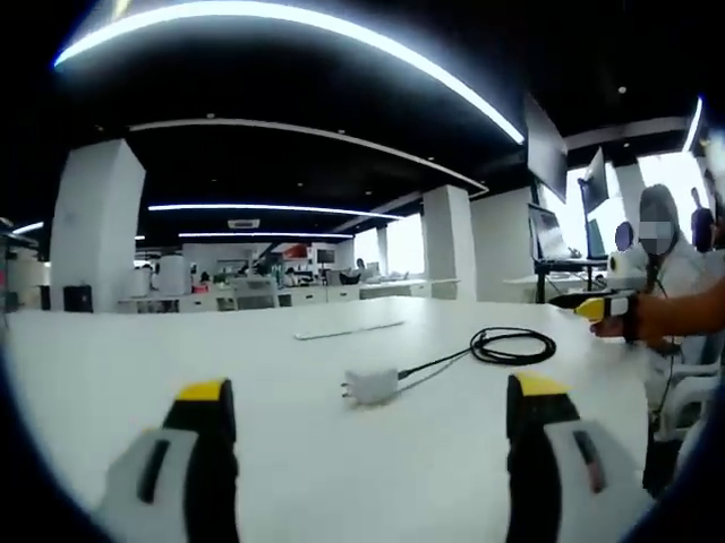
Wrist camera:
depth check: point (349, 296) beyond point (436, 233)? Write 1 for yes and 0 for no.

0

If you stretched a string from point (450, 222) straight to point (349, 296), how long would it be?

2.85 meters

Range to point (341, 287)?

3.16 meters

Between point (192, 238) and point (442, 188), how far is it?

6.71 meters

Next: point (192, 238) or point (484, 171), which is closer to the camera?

point (484, 171)

